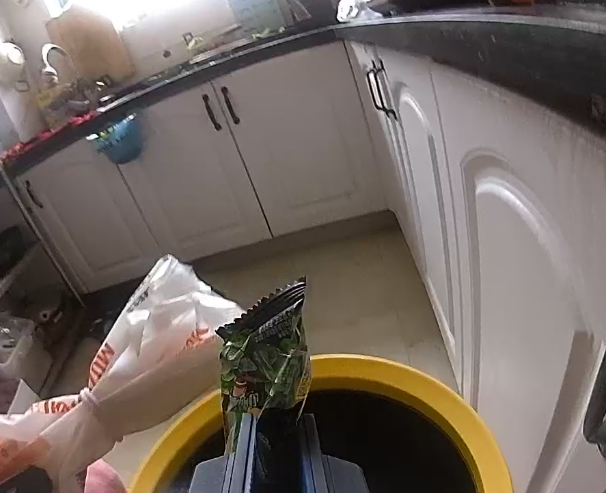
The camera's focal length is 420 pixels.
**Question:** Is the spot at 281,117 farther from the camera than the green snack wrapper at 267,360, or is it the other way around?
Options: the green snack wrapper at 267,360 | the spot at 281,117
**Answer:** the spot at 281,117

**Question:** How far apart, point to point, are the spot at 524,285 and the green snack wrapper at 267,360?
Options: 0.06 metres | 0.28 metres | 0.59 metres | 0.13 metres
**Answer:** 0.28 metres

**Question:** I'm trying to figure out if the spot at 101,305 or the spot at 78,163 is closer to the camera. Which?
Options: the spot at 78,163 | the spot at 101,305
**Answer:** the spot at 78,163

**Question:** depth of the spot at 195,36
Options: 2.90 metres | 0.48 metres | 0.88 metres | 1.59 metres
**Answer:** 1.59 metres

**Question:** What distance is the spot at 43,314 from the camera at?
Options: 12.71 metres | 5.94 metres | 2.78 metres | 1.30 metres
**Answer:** 1.30 metres

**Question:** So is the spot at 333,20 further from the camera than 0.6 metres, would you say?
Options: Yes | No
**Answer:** Yes

